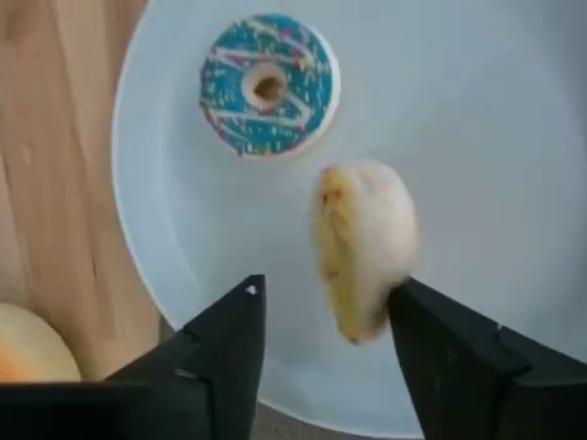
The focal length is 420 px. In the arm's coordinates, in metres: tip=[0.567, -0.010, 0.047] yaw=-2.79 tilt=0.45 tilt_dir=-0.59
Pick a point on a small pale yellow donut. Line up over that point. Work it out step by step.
Small pale yellow donut: pixel (364, 261)
Spot straight below the gripper: (336, 298)
Offset right in the picture ≈ 0.008 m
Offset up in the picture ≈ 0.011 m
Picture right, in the arm's axes = (cos(yaw), sin(yaw)) = (cos(-2.79), sin(-2.79)) = (-0.939, -0.344)
Picture up, in the arm's axes = (-sin(yaw), cos(yaw)) = (0.344, -0.939)
Move = offset right × picture right + offset up × picture up = 0.008 × (-0.939, -0.344) + 0.011 × (0.344, -0.939) = (-0.004, -0.013) m
Goal = tip + move = (0.567, -0.010) + (-0.004, -0.013) = (0.563, -0.023) m
Length of the move = √((-0.004)² + (-0.013)²) = 0.014 m
Lined up before moving (within 0.02 m)? 0.014 < 0.02, so yes
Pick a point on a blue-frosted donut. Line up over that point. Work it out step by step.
Blue-frosted donut: pixel (266, 83)
Spot straight below the gripper: (336, 298)
Offset right in the picture ≈ -0.027 m
Offset up in the picture ≈ 0.066 m
Picture right, in the arm's axes = (cos(yaw), sin(yaw)) = (cos(-2.79), sin(-2.79)) = (-0.939, -0.344)
Picture up, in the arm's axes = (-sin(yaw), cos(yaw)) = (0.344, -0.939)
Move = offset right × picture right + offset up × picture up = -0.027 × (-0.939, -0.344) + 0.066 × (0.344, -0.939) = (0.048, -0.053) m
Goal = tip + move = (0.567, -0.010) + (0.048, -0.053) = (0.615, -0.063) m
Length of the move = √(0.048² + (-0.053)²) = 0.072 m
Lined up before moving (within 0.02 m)? 0.072 ≥ 0.02, so no
